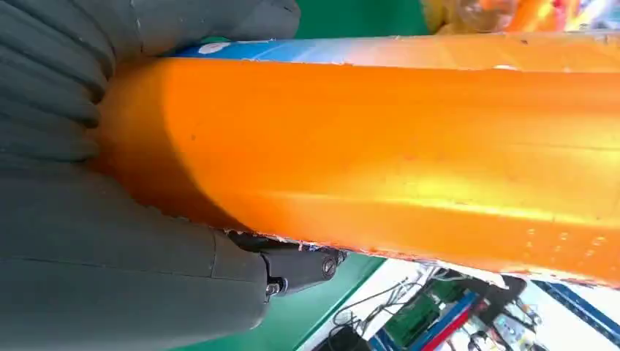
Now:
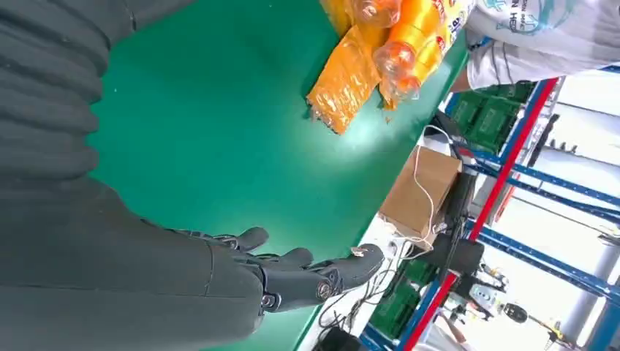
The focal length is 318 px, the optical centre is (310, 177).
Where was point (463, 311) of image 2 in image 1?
[483, 336]
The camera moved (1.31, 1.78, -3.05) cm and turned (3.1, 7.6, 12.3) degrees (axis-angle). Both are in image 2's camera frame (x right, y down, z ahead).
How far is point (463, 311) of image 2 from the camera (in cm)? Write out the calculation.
Match in image 1: (483, 336)
Lens distortion: small
Corrected for the turn = (483, 336) rotated by (-3.1, -7.6, -12.3) degrees = (465, 312)
Disparity in x = 465 - 463 = 2 px, too small to triangulate
Depth ~ 386.7 cm
